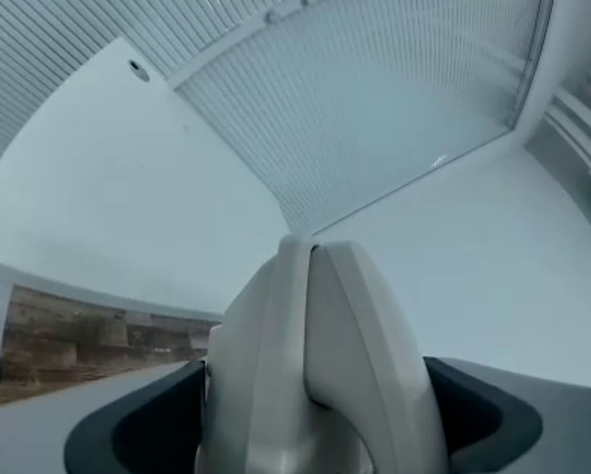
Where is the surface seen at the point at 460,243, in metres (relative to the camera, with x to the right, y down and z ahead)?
(0.969, 0.030, 1.137)

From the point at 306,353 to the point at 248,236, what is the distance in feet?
1.561

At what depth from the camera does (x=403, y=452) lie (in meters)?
0.050

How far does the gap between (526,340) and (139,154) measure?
1.823m

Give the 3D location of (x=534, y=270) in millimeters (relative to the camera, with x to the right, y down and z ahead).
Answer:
(1435, 186, 935)

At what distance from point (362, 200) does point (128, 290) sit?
1.290 metres

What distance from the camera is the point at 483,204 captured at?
114.1cm

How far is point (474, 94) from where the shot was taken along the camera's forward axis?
83.9 centimetres

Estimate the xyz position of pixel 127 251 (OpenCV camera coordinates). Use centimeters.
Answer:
(-18.3, 1.3, 22.2)

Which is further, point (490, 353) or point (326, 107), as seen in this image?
point (490, 353)

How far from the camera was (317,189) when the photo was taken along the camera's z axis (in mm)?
1133

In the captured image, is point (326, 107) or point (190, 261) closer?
point (190, 261)

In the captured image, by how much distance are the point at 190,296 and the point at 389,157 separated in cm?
113.3

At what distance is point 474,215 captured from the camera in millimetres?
1146

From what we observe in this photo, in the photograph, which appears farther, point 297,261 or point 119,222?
point 119,222

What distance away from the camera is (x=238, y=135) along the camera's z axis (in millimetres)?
772

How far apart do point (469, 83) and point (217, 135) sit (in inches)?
44.56

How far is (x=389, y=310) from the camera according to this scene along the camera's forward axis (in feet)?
0.290

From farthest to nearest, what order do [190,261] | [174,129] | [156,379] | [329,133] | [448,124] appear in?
[448,124] > [329,133] > [174,129] > [190,261] > [156,379]

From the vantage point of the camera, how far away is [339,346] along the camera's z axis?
8.2cm

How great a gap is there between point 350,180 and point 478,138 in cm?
92.8

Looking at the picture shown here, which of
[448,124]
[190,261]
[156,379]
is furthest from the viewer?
[448,124]

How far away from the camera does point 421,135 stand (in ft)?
3.294
